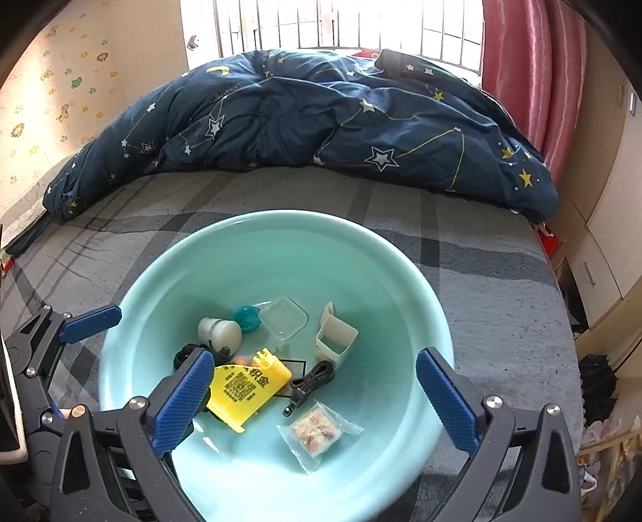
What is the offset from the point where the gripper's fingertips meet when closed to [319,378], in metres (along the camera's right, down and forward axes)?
(0.002, 0.050, 0.072)

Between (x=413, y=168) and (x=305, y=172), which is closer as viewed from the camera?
(x=413, y=168)

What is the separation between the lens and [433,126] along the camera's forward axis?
0.320 m

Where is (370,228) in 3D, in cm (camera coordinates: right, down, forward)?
(7.8, -7.3, 34.7)

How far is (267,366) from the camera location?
0.666ft

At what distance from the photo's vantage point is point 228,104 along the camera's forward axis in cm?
37.1

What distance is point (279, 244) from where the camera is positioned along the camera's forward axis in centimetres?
24.3

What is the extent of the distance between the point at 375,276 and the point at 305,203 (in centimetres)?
23.7

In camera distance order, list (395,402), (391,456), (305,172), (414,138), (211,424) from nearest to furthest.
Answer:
(391,456) < (395,402) < (211,424) < (414,138) < (305,172)

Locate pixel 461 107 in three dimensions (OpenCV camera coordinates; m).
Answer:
(0.278, -0.329, 0.327)

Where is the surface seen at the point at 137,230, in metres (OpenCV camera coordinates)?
(-0.370, -0.099, 0.402)

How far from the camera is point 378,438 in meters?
0.140

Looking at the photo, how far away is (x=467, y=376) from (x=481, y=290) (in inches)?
4.68

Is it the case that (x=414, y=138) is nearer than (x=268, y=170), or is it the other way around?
(x=414, y=138)

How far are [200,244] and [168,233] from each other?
0.691 feet

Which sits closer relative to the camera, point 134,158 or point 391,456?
point 391,456

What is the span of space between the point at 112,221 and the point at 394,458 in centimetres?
70.8

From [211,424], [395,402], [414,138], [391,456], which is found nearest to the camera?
[391,456]

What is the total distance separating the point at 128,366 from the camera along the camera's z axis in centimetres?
15.7

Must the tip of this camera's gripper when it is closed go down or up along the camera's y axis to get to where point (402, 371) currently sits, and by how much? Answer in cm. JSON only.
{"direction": "down", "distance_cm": 3.1}

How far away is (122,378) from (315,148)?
1.506 feet

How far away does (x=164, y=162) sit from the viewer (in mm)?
523

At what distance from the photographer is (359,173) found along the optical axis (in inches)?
16.54

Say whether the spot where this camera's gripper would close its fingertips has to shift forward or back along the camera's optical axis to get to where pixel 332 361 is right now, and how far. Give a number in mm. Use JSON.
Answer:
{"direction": "forward", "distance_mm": 79}

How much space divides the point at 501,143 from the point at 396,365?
43.0 cm

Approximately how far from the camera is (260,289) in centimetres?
26.3

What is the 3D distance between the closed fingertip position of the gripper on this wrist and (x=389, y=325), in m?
0.085
